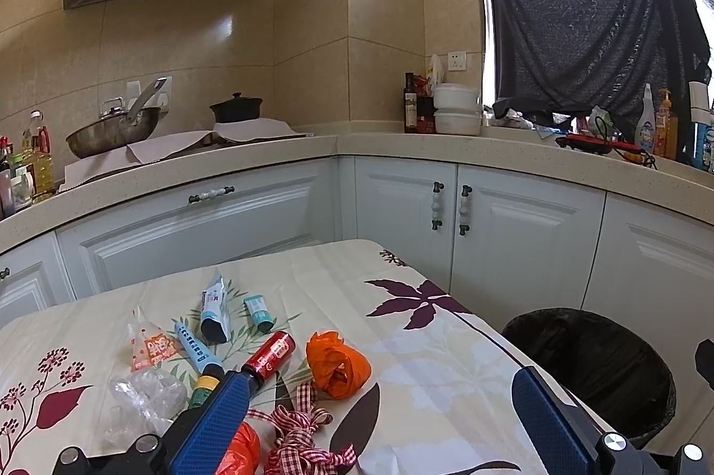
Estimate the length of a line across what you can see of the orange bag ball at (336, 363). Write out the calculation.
Physical span ≈ 4.2 cm
Edge pixels: (311, 371), (364, 355)
Span in pixels = √((364 - 311)² + (371 - 355)²) = 55 px
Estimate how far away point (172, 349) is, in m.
0.280
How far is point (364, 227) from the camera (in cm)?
96.8
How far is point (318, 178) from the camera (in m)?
0.905
